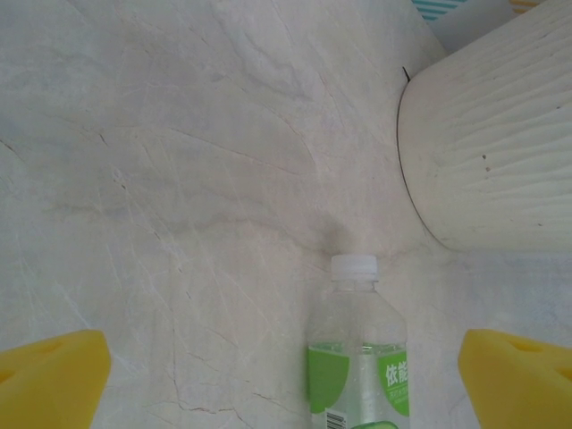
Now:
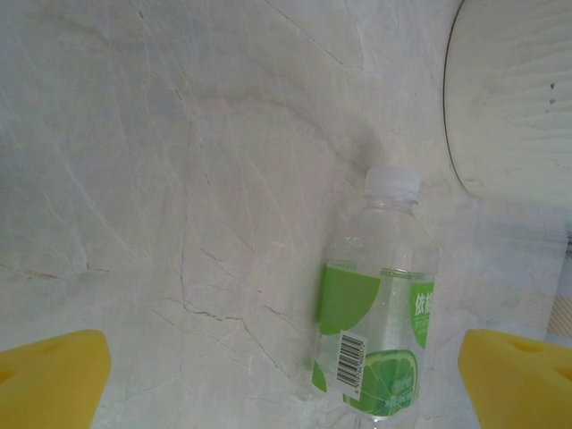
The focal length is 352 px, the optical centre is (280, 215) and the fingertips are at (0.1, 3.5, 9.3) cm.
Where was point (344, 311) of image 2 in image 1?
[325, 389]
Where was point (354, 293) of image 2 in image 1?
[330, 372]
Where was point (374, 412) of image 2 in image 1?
out of view
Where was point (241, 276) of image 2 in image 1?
[229, 370]
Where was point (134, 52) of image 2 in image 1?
[120, 214]
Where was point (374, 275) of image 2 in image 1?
[344, 354]
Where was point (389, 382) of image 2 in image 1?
out of view
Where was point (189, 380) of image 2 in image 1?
out of view
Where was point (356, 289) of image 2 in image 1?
[331, 368]
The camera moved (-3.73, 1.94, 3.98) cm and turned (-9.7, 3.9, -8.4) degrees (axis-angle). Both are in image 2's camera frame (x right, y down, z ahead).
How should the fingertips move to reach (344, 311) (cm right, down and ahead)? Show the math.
Same point in image 1: (325, 389)
Lens distortion: small
Corrected for the turn = (325, 389) rotated by (9.7, -3.9, 8.4) degrees = (279, 322)
Shift in x = 279 - 344 = -65 px
Pixels from centre = 279 - 280 = -1 px
Depth = (focal length × move right - pixels from centre × move ahead) / shift = (352 × (-3.73) - (-1) × 3.98) / (-65) = (-1312.96 - (-3.98)) / (-65) = -1308.98 / (-65) = 20.1 cm
Right of the camera = (x - centre x) × depth / focal length = (344 - 280) × 20.1 / 352 = 3.7 cm
Down from the camera = (y - centre y) × depth / focal length = (311 - 215) × 20.1 / 352 = 5.5 cm
From the fingertips = (right, down, depth) - fingertips = (3.7, 5.5, 20.1) - (0.1, 3.5, 9.3) = (3.6, 2.0, 10.8) cm
If I closed now, would that point be between the fingertips? no
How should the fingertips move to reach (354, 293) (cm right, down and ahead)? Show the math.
Same point in image 1: (330, 372)
Lens distortion: small
Corrected for the turn = (330, 372) rotated by (9.7, -3.9, 8.4) degrees = (286, 308)
Shift in x = 286 - 354 = -68 px
Pixels from centre = 286 - 280 = 6 px
Depth = (focal length × move right - pixels from centre × move ahead) / shift = (352 × (-3.73) - 6 × 3.98) / (-68) = (-1312.96 - 23.88) / (-68) = -1336.84 / (-68) = 19.7 cm
Right of the camera = (x - centre x) × depth / focal length = (354 - 280) × 19.7 / 352 = 4.1 cm
Down from the camera = (y - centre y) × depth / focal length = (293 - 215) × 19.7 / 352 = 4.4 cm
From the fingertips = (right, down, depth) - fingertips = (4.1, 4.4, 19.7) - (0.1, 3.5, 9.3) = (4.0, 0.9, 10.4) cm
If I closed now, would that point be between the fingertips? no
